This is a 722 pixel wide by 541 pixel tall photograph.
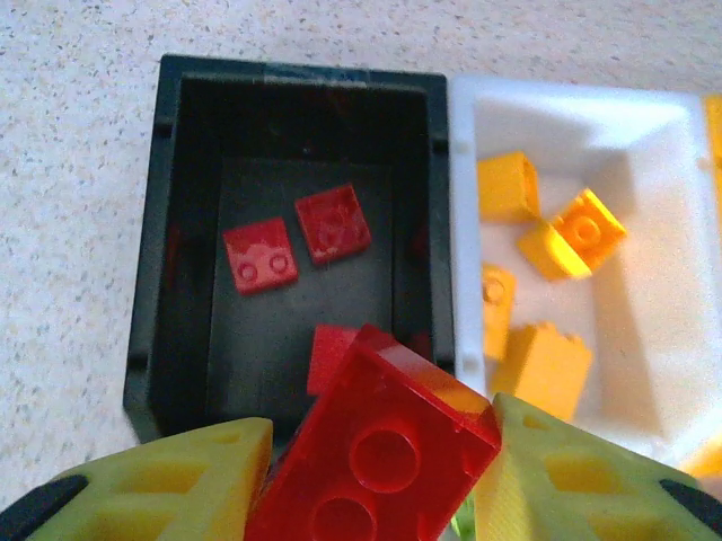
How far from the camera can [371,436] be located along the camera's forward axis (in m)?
0.077

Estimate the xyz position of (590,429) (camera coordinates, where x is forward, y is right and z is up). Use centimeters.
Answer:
(22.6, 11.9, -8.3)

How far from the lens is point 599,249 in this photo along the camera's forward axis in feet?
0.730

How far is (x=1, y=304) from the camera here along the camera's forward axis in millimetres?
227

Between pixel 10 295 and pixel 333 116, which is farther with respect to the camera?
pixel 10 295

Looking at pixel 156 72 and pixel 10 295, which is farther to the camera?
pixel 156 72

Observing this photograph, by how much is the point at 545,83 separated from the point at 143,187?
21.4 cm

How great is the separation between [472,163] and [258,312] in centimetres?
13.3

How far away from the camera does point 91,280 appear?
234 mm

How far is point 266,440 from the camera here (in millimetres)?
81

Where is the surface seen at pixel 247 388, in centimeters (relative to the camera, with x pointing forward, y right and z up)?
(23.0, -5.9, -6.2)

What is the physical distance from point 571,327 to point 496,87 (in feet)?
0.472

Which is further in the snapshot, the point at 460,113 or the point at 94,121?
the point at 94,121

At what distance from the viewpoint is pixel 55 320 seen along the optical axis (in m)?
0.229

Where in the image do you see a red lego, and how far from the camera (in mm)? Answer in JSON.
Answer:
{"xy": [389, 434], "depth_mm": 76}

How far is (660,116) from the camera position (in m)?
0.204

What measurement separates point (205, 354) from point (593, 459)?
0.641ft

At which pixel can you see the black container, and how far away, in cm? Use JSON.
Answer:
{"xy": [149, 282], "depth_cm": 16.1}

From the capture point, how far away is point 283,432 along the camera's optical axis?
0.227 metres
